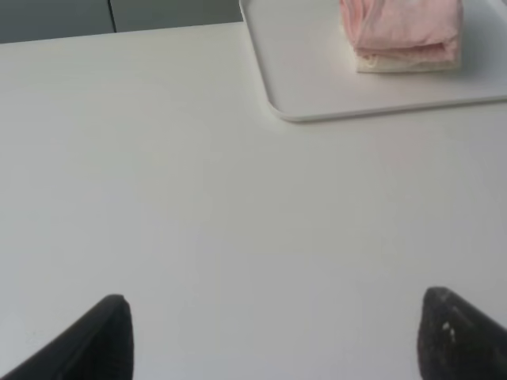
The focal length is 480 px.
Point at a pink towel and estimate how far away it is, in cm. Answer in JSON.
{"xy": [404, 19], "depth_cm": 55.5}
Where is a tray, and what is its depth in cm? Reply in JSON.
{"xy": [317, 88], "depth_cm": 58.7}
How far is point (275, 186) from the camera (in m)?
0.488
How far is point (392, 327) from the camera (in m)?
0.402
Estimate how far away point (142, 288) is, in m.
0.412
